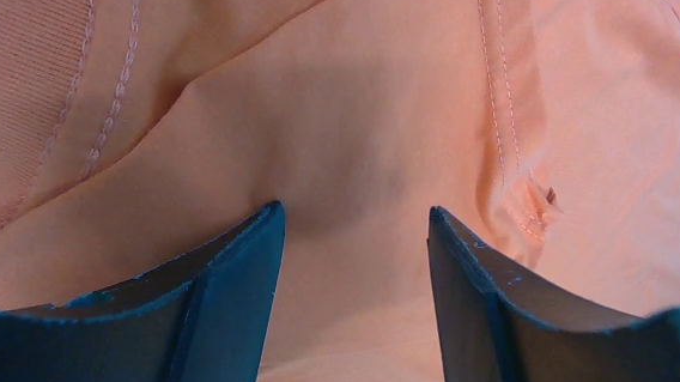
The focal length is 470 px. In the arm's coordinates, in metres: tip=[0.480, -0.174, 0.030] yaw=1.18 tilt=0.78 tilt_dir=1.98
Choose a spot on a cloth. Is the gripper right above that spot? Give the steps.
Cloth: pixel (408, 42)
Where the gripper would land: (326, 197)
Gap right in the picture ≈ 0.032 m
Gap up in the picture ≈ 0.051 m
Picture right, in the arm's axes = (cos(yaw), sin(yaw)) = (cos(1.18), sin(1.18)) = (0.381, 0.925)
Picture up, in the arm's axes = (-sin(yaw), cos(yaw)) = (-0.925, 0.381)
Move = gap right × picture right + gap up × picture up = 0.032 × (0.381, 0.925) + 0.051 × (-0.925, 0.381) = (-0.035, 0.049) m
Goal = tip + move = (0.480, -0.174) + (-0.035, 0.049) = (0.445, -0.125) m
Distance to move = √((-0.035)² + 0.049²) = 0.060 m
Lined up (within 0.02 m)? 0.060 ≥ 0.02, so no
